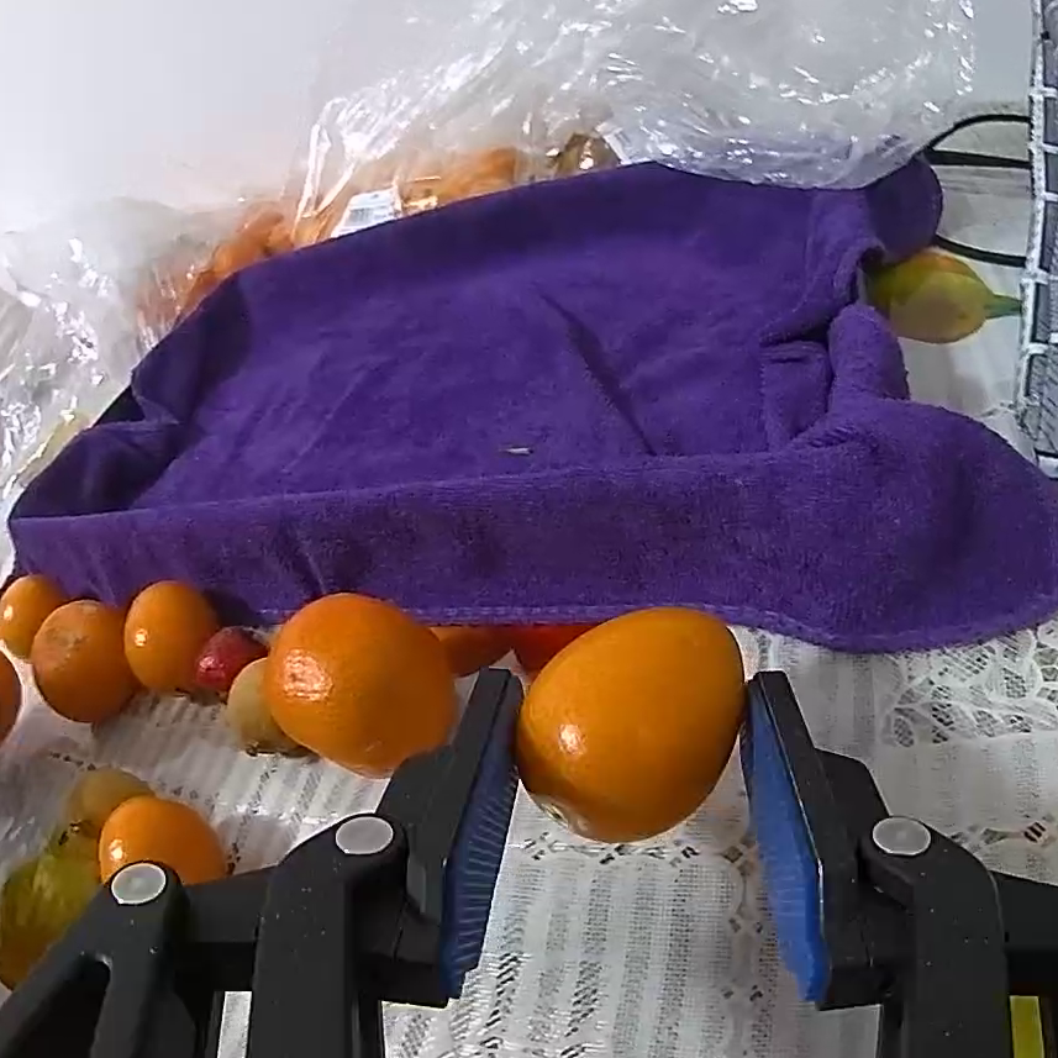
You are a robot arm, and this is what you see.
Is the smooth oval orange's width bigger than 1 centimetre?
Yes
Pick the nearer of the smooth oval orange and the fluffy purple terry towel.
That's the smooth oval orange.
